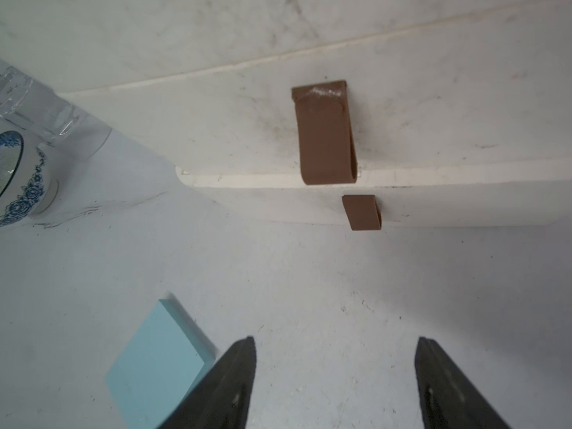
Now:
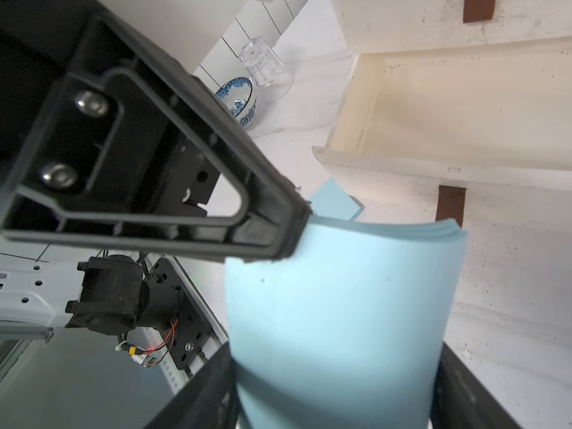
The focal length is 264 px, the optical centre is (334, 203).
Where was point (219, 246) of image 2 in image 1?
moved
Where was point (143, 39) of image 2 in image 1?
out of view
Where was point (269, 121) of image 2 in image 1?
[75, 194]
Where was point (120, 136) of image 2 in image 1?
moved
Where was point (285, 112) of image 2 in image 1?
[100, 176]
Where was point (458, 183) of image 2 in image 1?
moved
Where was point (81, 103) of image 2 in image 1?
moved
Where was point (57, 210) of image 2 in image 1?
moved
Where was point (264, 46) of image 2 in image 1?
[26, 79]
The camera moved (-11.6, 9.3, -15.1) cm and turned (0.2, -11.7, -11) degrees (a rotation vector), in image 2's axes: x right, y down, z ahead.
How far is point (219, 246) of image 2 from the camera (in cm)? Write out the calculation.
Same point in image 1: it moved, so can't triangulate
Estimated depth: about 6.6 cm
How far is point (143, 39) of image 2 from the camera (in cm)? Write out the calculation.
Same point in image 1: out of view, so can't triangulate
Estimated depth: about 7.0 cm
